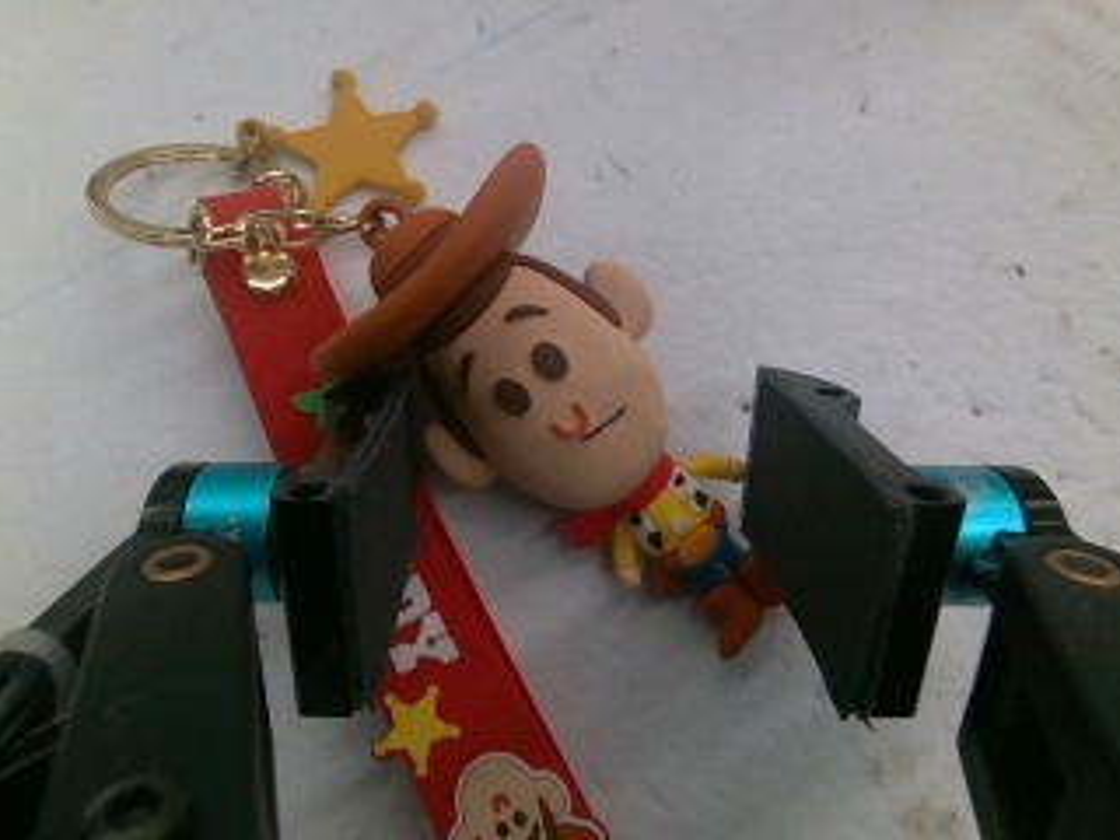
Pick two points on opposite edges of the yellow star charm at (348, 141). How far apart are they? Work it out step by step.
Real span ≈ 2.5 cm
Opposite edges: (264, 141), (407, 141)
Span in pixels = 407 - 264 = 143 px
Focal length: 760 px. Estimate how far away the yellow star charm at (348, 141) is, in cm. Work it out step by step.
Depth = focal length · real span / span in pixels = 760 · 2.5 / 143 = 13.3 cm
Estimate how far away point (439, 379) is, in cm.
9.3
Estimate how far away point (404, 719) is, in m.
0.098
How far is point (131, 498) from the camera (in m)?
0.111
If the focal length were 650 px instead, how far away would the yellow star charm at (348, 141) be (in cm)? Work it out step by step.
Depth = focal length · real span / span in pixels = 650 · 2.5 / 143 = 11.4 cm
